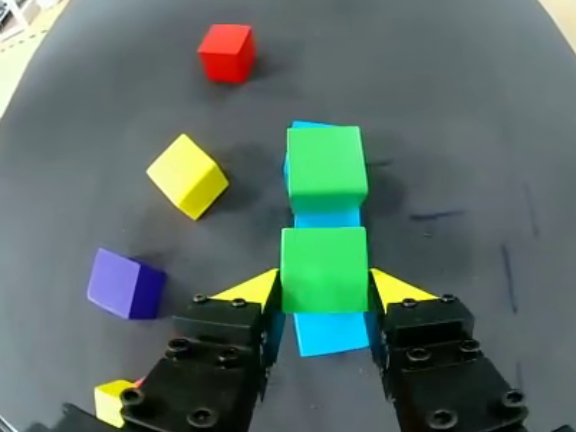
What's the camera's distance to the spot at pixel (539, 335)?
Roughly 13.5 centimetres
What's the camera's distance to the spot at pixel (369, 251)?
Roughly 16.2 centimetres
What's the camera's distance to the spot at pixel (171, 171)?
Roughly 15.0 centimetres
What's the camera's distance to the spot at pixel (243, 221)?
Roughly 17.2 centimetres
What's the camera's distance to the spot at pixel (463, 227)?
Roughly 16.0 centimetres
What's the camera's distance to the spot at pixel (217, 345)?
Roughly 7.6 centimetres
